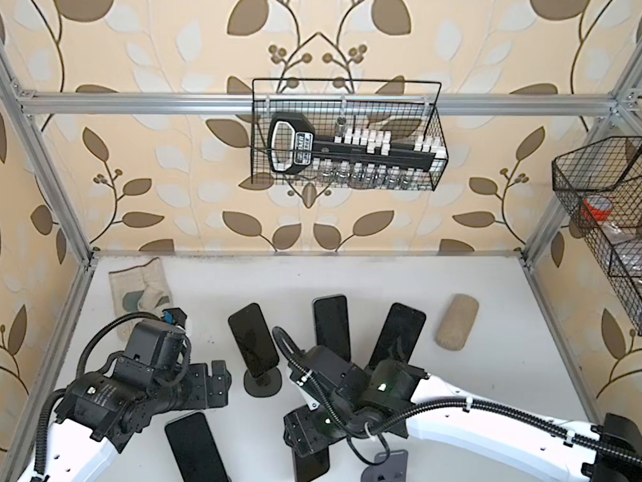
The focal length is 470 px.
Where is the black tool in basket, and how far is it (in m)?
(292, 146), 0.856 m
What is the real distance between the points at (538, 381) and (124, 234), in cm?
103.6
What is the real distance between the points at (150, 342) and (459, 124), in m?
0.806
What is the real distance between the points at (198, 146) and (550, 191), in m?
0.725
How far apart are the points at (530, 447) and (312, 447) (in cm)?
29.8
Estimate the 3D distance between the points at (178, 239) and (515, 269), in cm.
88.1
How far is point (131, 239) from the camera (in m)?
1.234
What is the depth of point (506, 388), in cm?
98.4
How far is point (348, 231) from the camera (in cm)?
121.3
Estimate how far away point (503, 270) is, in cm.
121.1
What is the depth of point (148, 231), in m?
1.210
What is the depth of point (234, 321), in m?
0.893
